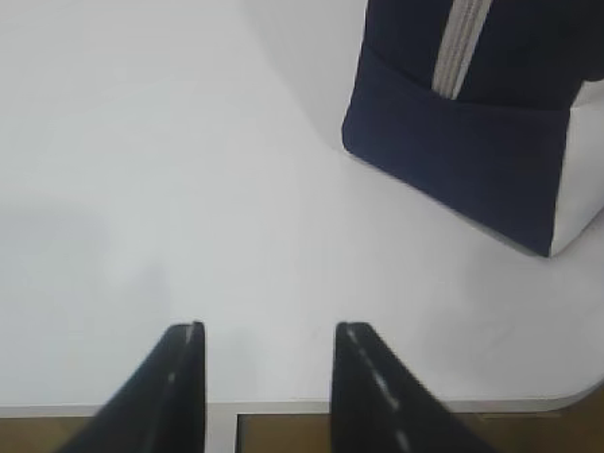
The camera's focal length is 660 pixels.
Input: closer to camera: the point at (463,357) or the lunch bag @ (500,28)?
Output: the lunch bag @ (500,28)
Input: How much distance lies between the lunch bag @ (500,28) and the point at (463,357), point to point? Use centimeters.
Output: approximately 14.4 cm
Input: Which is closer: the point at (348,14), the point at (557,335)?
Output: the point at (557,335)
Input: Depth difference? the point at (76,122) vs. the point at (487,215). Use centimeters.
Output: approximately 7.1 cm
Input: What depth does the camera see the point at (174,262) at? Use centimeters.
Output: approximately 33.9 cm
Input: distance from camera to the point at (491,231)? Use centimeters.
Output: approximately 34.5 cm
